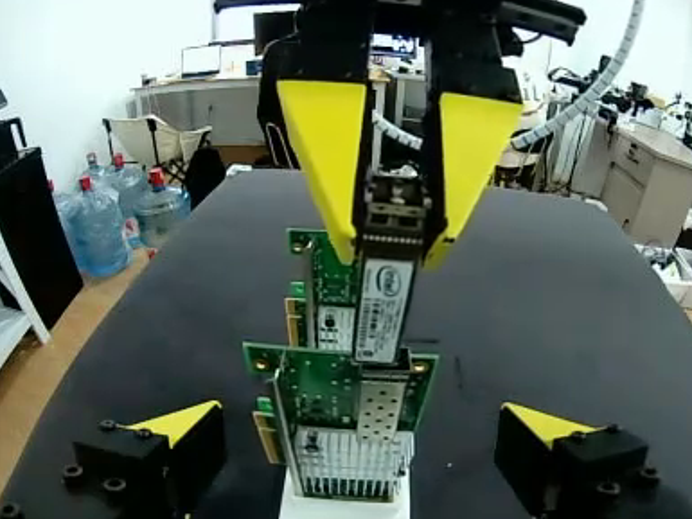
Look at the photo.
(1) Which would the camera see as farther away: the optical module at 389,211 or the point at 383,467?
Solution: The farther one is the point at 383,467.
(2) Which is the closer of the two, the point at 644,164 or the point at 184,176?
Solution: The point at 644,164 is nearer the lens.
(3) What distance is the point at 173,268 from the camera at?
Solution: Roughly 0.41 m.
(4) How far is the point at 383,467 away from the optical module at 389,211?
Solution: I'd say 0.13 m.
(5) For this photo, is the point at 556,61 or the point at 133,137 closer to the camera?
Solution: I'd say the point at 133,137.
